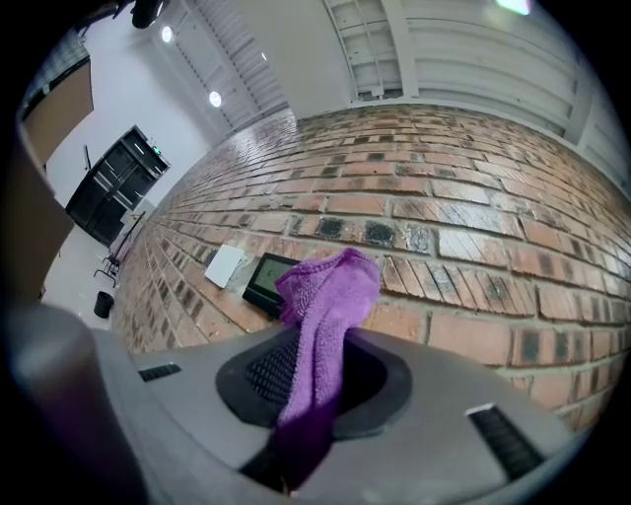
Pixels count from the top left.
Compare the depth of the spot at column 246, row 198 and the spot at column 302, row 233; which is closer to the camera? The spot at column 302, row 233, I think.
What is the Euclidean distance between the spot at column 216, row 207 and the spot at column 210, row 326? Somewhere around 46.5 cm.
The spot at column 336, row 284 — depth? Roughly 9.9 cm.
